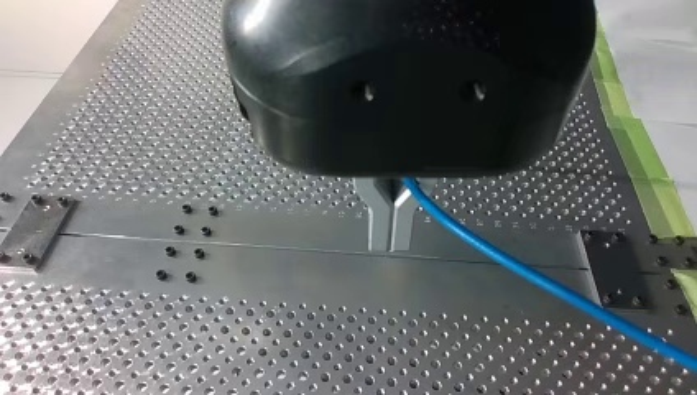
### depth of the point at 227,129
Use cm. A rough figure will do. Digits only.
67

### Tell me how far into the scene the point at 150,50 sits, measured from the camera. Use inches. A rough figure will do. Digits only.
31

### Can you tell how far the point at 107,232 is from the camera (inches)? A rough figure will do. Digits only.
22

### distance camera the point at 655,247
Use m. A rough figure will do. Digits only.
0.55

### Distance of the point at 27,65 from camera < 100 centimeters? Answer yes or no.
Yes.

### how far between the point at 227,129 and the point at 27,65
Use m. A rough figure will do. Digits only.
0.40

